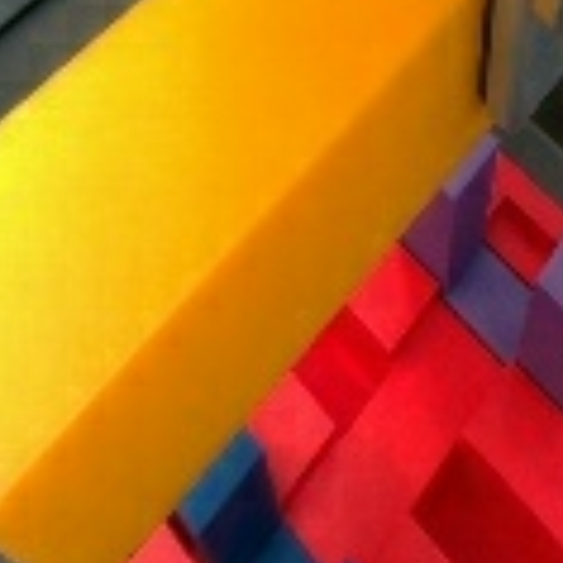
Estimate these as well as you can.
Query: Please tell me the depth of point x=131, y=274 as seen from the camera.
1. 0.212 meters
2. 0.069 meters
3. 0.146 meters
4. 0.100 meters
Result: 4
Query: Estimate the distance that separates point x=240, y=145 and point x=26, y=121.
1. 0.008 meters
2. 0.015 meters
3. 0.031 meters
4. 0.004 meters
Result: 3
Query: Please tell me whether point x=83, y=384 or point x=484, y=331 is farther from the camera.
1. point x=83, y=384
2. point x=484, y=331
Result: 2
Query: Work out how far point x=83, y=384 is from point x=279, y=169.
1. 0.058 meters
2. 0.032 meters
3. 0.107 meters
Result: 2
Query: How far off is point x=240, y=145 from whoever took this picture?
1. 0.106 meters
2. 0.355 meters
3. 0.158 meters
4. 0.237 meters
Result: 1
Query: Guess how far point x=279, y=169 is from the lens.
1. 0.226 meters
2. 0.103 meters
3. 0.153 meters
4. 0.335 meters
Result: 2
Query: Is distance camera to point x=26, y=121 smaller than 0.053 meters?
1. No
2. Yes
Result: 1
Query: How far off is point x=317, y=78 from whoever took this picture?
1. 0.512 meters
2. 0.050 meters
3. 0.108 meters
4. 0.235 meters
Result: 3
